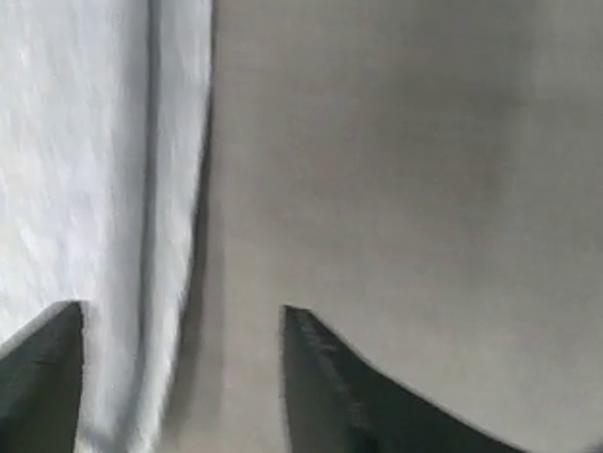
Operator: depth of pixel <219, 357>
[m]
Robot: 0.221 metres
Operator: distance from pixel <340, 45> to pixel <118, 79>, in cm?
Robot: 6.4 centimetres
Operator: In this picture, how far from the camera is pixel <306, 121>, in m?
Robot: 0.193 metres
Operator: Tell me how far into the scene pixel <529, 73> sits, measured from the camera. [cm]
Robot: 17.2 centimetres
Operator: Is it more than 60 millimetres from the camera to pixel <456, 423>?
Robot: Yes
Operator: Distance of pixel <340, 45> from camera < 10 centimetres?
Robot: No
